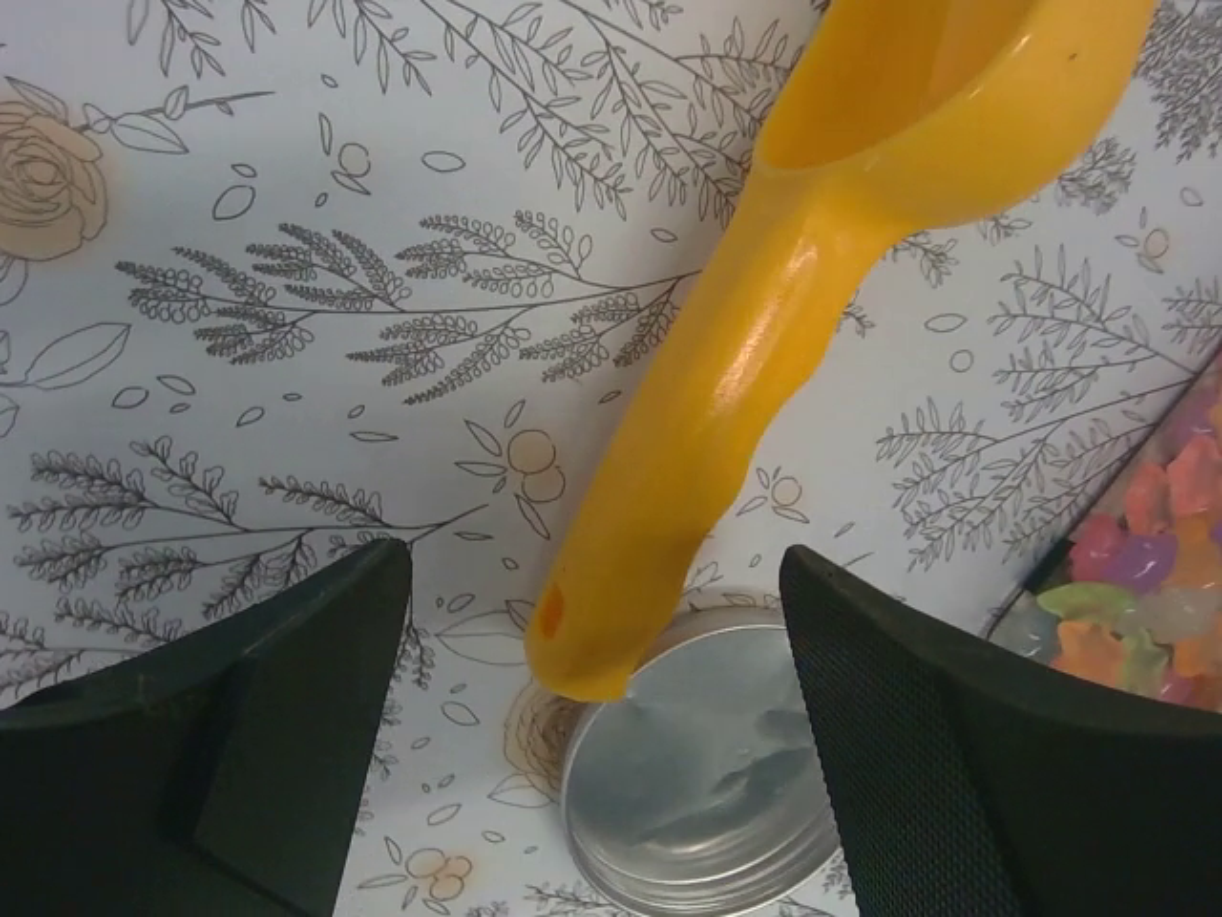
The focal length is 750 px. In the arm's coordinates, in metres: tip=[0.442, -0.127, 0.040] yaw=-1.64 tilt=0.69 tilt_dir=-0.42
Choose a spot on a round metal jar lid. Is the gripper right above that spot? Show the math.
Round metal jar lid: at (694, 793)
Going straight down, the gripper lands at: (588, 556)
Offset right in the image ≈ 0.035 m
Offset up in the image ≈ -0.080 m
Image right, in the arm's axes = (cos(yaw), sin(yaw)) = (cos(-1.64), sin(-1.64)) = (-0.069, -0.998)
Image up, in the arm's axes = (-sin(yaw), cos(yaw)) = (0.998, -0.069)
Move = offset right × image right + offset up × image up = 0.035 × (-0.069, -0.998) + (-0.080) × (0.998, -0.069) = (-0.082, -0.029) m
Target = tip + move = (0.442, -0.127) + (-0.082, -0.029) = (0.360, -0.156) m
Distance to move = √((-0.082)² + (-0.029)²) = 0.087 m
Lined up (within 0.02 m)? 0.087 ≥ 0.02, so no
